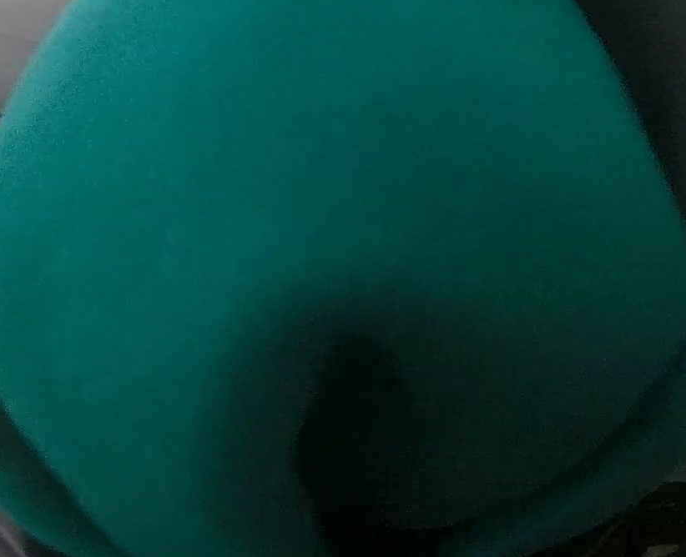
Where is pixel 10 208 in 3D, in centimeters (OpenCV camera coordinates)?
(-3.1, -0.7, 5.3)

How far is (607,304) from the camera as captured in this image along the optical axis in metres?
0.055

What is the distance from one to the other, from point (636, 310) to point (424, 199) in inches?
0.93

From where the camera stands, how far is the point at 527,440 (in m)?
0.062

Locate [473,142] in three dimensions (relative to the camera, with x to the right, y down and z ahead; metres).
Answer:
(0.011, -0.012, 0.052)

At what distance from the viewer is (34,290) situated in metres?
0.053

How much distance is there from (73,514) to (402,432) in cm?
3.7

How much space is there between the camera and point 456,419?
0.200 ft

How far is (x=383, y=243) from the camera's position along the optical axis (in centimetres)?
5.4

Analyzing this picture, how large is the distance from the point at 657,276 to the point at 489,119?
2.2cm

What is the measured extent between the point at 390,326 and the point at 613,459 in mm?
31

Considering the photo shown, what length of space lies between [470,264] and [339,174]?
14 millimetres

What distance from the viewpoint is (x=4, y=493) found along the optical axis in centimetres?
5.9

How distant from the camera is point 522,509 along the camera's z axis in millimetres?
65

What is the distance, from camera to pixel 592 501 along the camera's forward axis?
0.063 m

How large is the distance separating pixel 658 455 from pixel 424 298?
33 mm

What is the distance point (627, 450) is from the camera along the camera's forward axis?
61 millimetres

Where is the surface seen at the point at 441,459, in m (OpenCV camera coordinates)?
(0.011, 0.019, 0.063)
